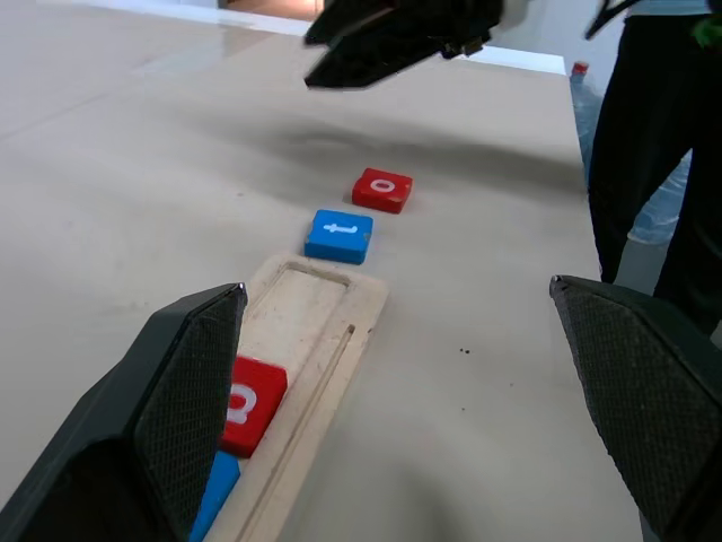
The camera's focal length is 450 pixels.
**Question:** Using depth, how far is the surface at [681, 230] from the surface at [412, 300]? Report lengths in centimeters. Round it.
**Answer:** Around 81 cm, point to point.

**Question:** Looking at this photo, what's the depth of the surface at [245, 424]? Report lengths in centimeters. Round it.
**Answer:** I'd say 14 cm.

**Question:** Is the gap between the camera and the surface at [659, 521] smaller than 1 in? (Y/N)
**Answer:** N

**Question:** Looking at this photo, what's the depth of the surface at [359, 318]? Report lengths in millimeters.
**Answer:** It's 190 mm away.

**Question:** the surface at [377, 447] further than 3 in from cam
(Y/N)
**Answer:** Y

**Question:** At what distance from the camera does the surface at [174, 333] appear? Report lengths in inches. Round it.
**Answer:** 3 in from the camera.

